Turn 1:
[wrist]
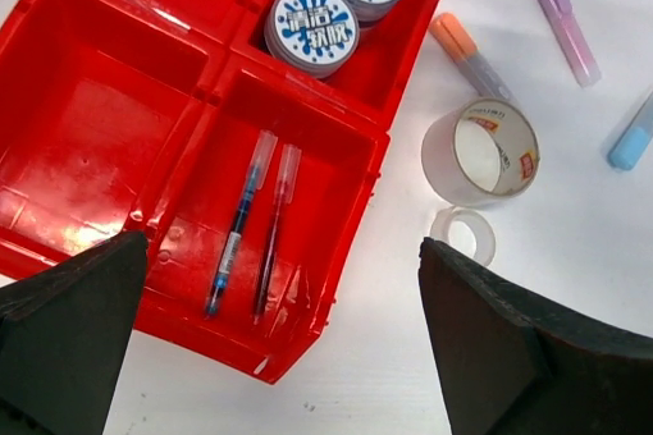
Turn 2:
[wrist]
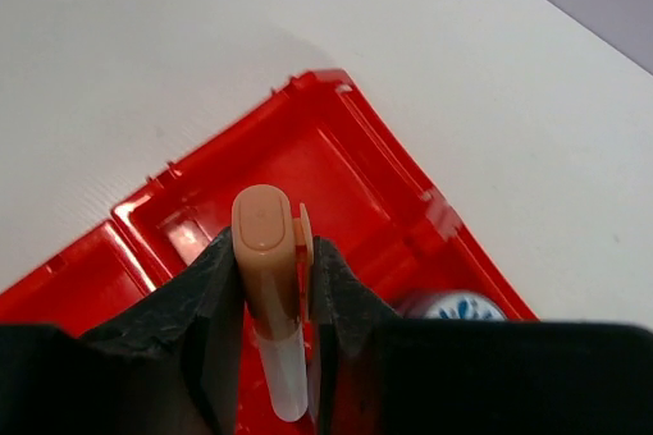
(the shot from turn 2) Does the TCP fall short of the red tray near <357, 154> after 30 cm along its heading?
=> no
